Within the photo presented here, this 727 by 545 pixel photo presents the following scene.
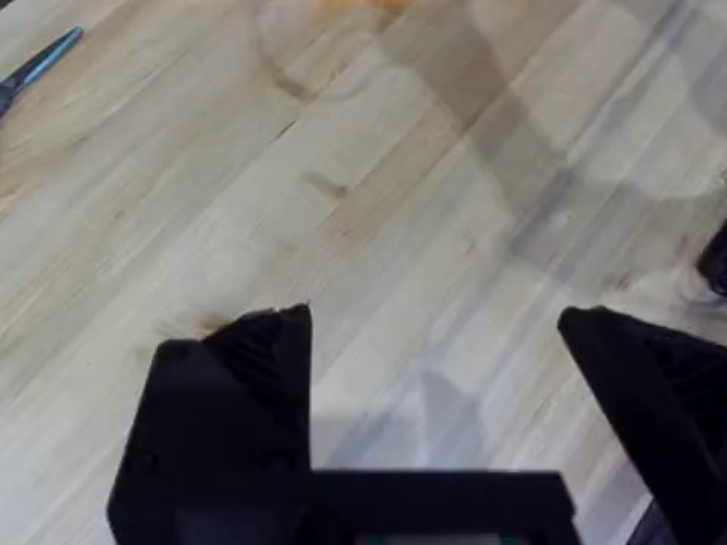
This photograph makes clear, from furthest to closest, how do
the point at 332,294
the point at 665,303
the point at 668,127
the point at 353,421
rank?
the point at 668,127 > the point at 665,303 > the point at 332,294 > the point at 353,421

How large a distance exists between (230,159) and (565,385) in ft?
1.196

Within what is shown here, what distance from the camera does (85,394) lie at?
1.436 feet

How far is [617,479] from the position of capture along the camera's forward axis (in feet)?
1.552

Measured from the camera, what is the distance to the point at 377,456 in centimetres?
45.4

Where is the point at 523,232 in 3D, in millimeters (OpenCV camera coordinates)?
(148, -37, 533)

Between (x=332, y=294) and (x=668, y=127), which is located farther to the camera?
(x=668, y=127)

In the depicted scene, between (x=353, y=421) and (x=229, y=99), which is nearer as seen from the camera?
(x=353, y=421)

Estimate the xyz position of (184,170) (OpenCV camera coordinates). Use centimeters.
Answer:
(-17.0, -9.7, 51.1)

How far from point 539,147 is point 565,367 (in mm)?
216

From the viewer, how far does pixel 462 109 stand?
568 millimetres

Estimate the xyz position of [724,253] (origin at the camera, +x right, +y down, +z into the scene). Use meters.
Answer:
(0.326, -0.017, 0.536)

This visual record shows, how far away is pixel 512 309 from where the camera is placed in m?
0.508

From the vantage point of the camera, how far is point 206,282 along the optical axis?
480 mm

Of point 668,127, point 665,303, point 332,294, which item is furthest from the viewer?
point 668,127

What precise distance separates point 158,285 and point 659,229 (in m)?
0.469

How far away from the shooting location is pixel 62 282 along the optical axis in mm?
464

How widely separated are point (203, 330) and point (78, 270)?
0.416 feet

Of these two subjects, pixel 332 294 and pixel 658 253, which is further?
pixel 658 253

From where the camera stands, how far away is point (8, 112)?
508 millimetres

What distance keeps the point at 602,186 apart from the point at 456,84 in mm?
175

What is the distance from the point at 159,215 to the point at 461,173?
0.948ft

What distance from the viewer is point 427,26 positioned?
0.596m
